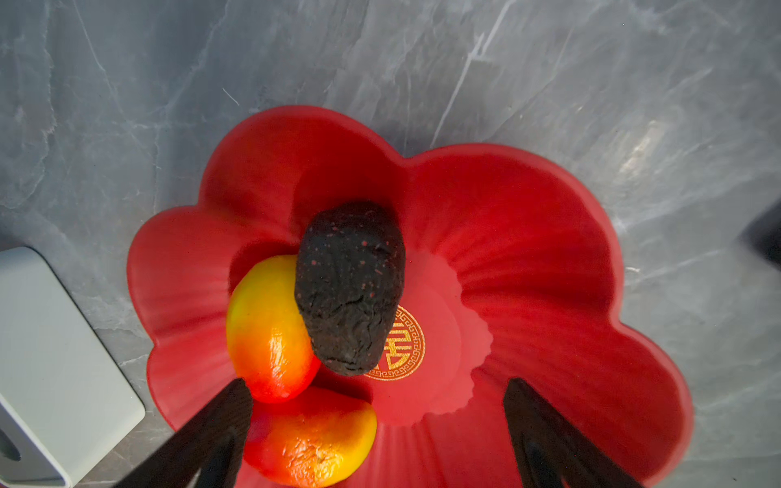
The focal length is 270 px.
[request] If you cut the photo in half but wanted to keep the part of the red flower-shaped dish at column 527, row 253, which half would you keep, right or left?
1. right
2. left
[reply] 1
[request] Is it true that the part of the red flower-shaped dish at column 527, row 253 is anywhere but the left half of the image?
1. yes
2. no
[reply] 1
